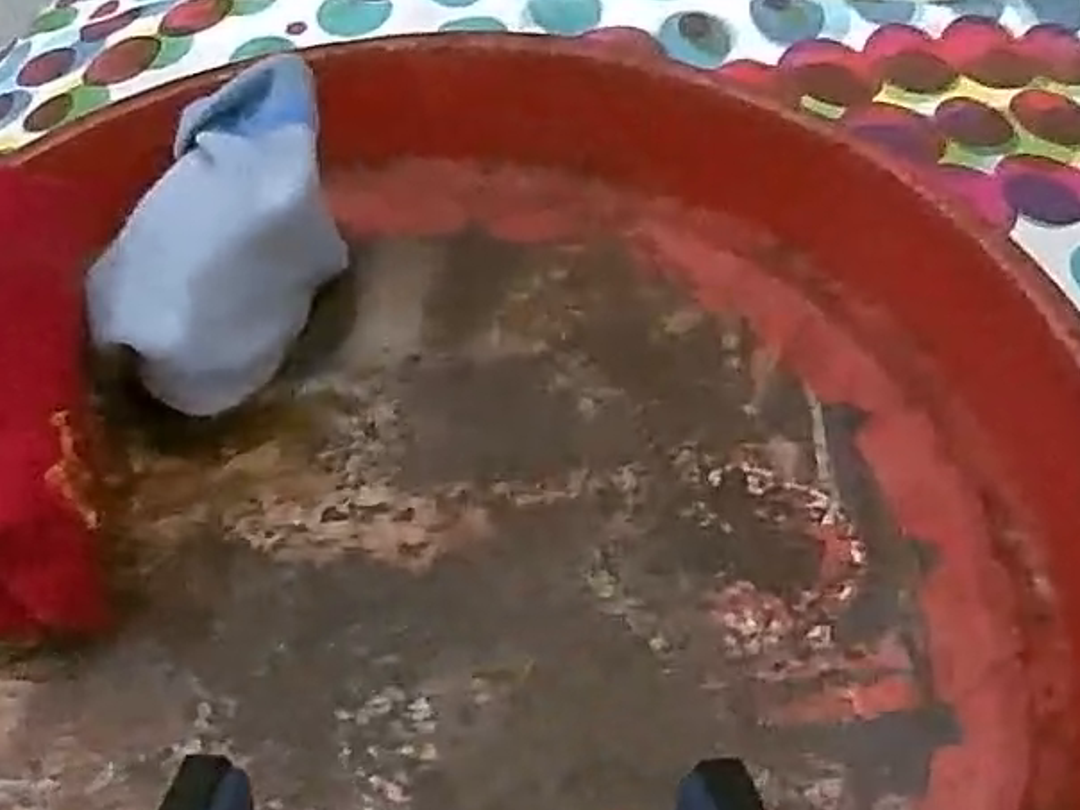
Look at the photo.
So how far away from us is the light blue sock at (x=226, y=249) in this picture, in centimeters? 22.7 cm
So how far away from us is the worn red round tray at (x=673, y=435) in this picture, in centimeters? 23.8 cm
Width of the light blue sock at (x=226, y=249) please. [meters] 0.044 m
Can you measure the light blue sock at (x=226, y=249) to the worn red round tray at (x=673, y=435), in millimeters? 105 mm
